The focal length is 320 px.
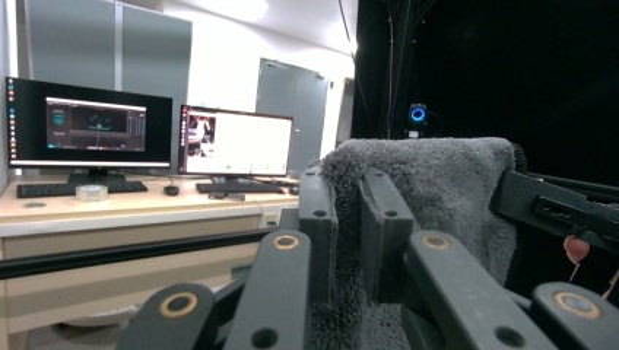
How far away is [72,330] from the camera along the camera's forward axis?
5.004 ft

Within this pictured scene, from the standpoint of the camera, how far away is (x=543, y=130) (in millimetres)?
1062

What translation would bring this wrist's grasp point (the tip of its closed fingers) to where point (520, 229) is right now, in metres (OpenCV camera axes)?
(0.107, 0.023, 0.060)

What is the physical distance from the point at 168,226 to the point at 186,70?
3.107 ft

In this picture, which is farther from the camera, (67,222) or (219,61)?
(219,61)

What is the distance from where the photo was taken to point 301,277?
0.060 metres

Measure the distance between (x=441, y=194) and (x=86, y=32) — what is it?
1.885 metres

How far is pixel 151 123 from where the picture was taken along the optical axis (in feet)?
5.011

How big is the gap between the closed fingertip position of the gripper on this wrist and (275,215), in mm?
1433

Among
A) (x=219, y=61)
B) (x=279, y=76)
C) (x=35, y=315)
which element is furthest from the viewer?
(x=279, y=76)

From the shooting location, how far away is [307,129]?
5.022m

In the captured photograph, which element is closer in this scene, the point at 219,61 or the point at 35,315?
the point at 35,315

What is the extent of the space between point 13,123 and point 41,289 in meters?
0.671

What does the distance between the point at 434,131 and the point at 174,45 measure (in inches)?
55.48

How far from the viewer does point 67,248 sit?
1.064 m

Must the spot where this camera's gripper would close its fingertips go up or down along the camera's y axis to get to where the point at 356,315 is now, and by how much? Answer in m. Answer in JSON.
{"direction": "down", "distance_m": 0.040}

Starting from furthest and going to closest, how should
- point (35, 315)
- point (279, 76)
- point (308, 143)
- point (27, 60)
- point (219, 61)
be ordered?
point (308, 143) > point (279, 76) > point (219, 61) > point (27, 60) > point (35, 315)

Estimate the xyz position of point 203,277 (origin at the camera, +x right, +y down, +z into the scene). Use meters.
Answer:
(-0.483, 0.467, 1.435)

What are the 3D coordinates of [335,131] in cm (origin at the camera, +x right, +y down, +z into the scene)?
(42.4, -73.5, 539.3)

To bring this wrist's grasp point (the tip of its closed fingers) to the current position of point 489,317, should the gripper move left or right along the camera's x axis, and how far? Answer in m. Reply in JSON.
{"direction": "right", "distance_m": 0.019}

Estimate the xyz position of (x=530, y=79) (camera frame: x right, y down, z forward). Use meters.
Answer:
(0.761, -0.331, 1.084)

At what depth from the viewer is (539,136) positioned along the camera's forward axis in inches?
42.27

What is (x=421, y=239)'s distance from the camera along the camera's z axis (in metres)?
0.072

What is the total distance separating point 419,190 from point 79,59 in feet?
6.154

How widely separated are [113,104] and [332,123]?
412.5cm

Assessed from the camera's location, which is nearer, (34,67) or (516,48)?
(516,48)

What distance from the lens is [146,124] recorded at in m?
1.518
